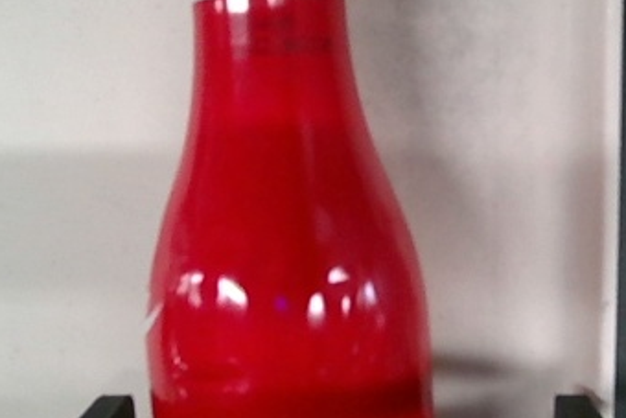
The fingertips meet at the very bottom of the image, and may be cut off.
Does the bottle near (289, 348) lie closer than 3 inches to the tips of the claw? yes
